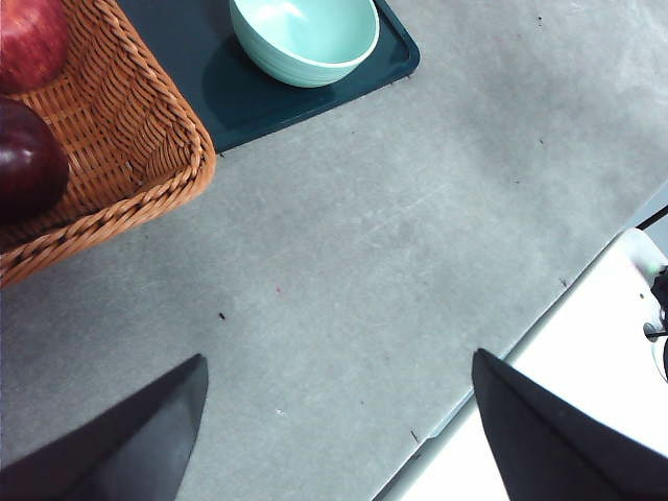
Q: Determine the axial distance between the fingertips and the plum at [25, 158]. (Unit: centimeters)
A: About 13.3 cm along the axis.
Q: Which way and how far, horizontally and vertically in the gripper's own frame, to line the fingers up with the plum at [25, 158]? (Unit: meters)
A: Move 0.158 m to the left and 0.032 m up.
